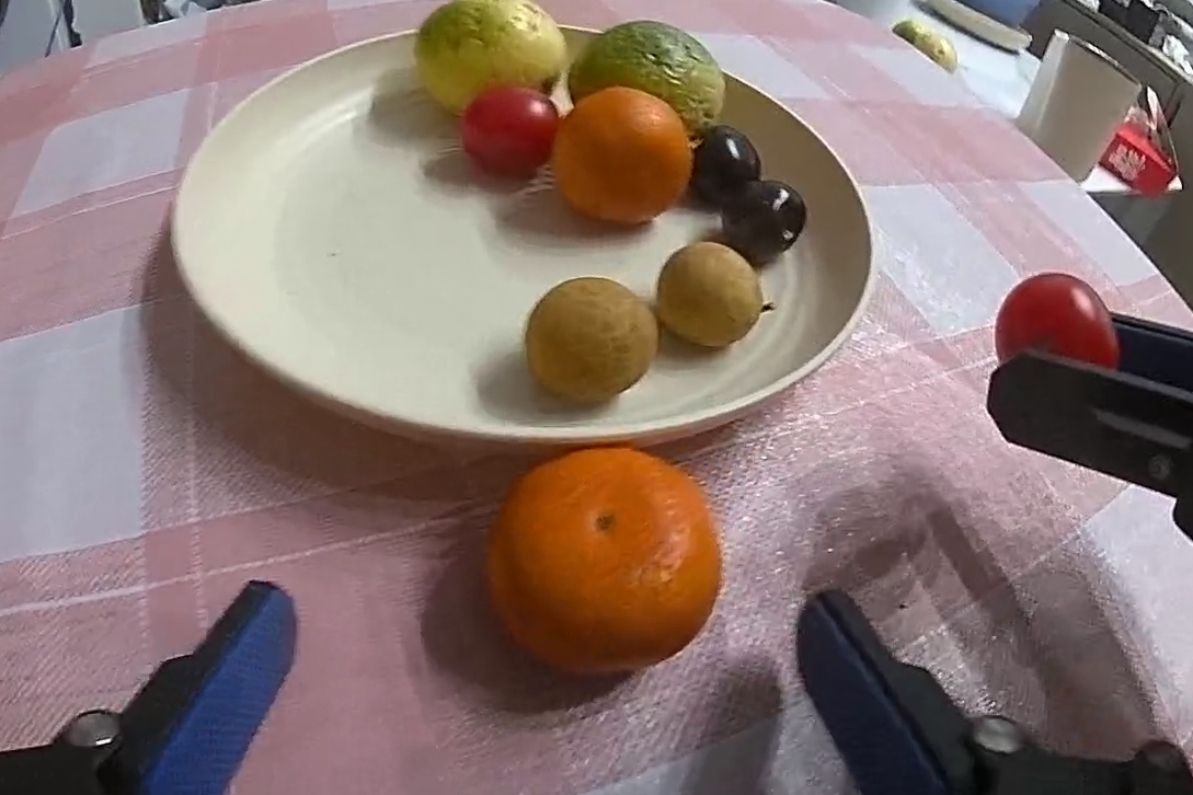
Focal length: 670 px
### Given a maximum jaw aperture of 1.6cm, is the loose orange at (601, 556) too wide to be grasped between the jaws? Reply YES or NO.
YES.

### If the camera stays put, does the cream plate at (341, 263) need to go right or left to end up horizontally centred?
Right.

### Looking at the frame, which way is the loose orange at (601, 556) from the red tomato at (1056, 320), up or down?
Down.

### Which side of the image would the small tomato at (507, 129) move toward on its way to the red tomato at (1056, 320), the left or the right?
Right.

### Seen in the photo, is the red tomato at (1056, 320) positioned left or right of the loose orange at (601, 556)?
Right.

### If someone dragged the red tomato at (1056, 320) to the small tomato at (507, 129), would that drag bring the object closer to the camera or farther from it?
Farther.

